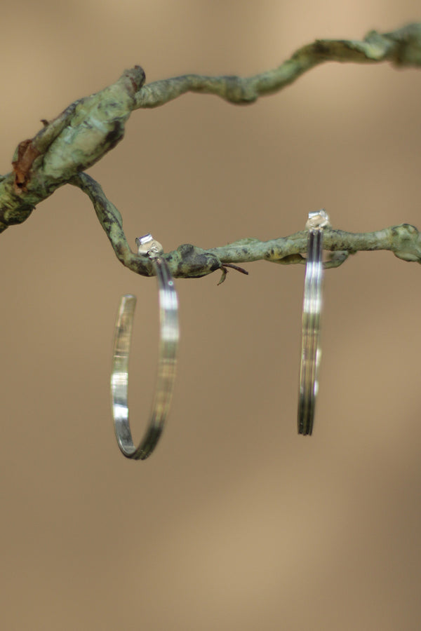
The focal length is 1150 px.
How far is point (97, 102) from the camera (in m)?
0.160
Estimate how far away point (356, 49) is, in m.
0.159
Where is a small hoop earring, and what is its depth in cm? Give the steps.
Position in the image: (311, 323)
Opposite edges: (304, 435), (317, 212)
Apparent span = sqrt((317 - 304)^2 + (435 - 212)^2) = 223 px
Physical span ≈ 3.2 cm
Distance = focal length * physical span / apparent span = 1150 * 3.2 / 223 = 16.5 cm
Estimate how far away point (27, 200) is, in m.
0.168
